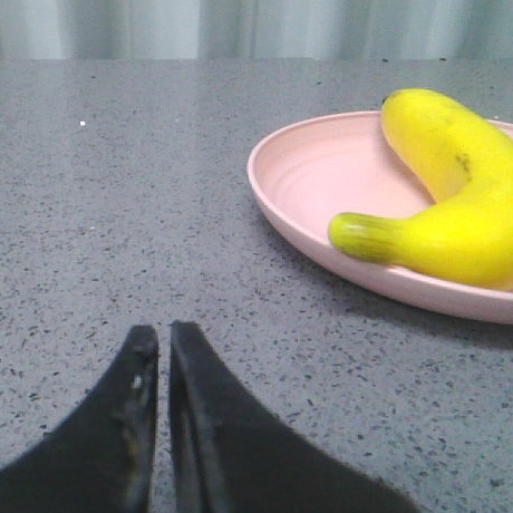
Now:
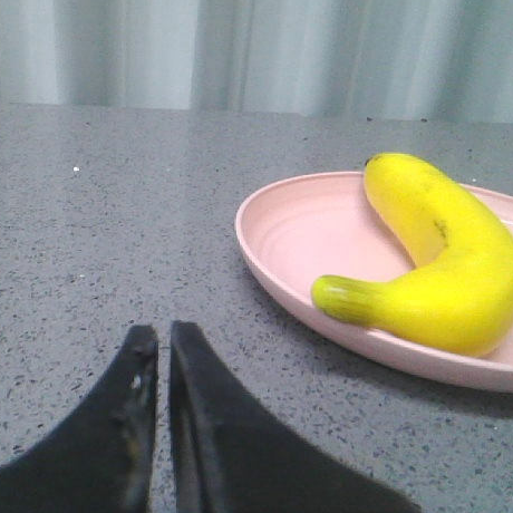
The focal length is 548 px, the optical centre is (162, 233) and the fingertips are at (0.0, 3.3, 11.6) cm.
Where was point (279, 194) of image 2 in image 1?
[293, 138]
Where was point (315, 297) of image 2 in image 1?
[332, 236]
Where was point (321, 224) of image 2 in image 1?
[337, 166]
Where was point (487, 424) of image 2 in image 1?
out of view
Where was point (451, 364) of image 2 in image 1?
[476, 298]
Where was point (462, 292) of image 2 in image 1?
[487, 225]
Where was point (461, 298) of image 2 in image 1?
[486, 231]
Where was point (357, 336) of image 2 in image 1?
[376, 274]
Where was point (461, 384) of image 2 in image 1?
[486, 319]
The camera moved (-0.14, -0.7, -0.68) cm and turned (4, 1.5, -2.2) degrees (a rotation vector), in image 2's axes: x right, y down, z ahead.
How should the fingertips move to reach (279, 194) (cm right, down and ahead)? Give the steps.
Same point in image 1: (293, 138)
Lens distortion: small
Corrected for the turn = (293, 138) rotated by (-4, -1.5, 2.2) degrees = (280, 182)
Disparity in y = 182 - 194 = -12 px
Pixels from centre = 182 - 233 = -51 px
Depth = (focal length * move down - pixels from centre * move ahead) / disparity = (548 * (-0.7) - (-51) * (-0.68)) / (-12) = (-383.6 - 34.68) / (-12) = -418.28 / (-12) = 34.9 cm
Right of the camera = (x - centre x) * depth / focal length = (279 - 162) * 34.9 / 548 = 7.5 cm
Down from the camera = (y - centre y) * depth / focal length = (194 - 233) * 34.9 / 548 = -2.5 cm
Offset = (right, down, depth) - fingertips = (7.5, -2.5, 34.9) - (0.0, 3.3, 11.6) = (7.5, -5.8, 23.3) cm
Between the fingers? no
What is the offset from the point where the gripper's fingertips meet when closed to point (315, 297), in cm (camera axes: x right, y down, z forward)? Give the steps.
Same point in image 1: (332, 236)
Lens distortion: small
Corrected for the turn = (332, 236) rotated by (-4, -1.5, 2.2) degrees = (316, 280)
Disparity in y = 280 - 297 = -17 px
Pixels from centre = 280 - 233 = 47 px
Depth = (focal length * move down - pixels from centre * move ahead) / disparity = (548 * (-0.7) - 47 * (-0.68)) / (-17) = (-383.6 - (-31.96)) / (-17) = -351.64 / (-17) = 20.7 cm
Right of the camera = (x - centre x) * depth / focal length = (315 - 162) * 20.7 / 548 = 5.8 cm
Down from the camera = (y - centre y) * depth / focal length = (297 - 233) * 20.7 / 548 = 2.4 cm
Offset = (right, down, depth) - fingertips = (5.8, 2.4, 20.7) - (0.0, 3.3, 11.6) = (5.8, -0.9, 9.1) cm
Between the fingers? no
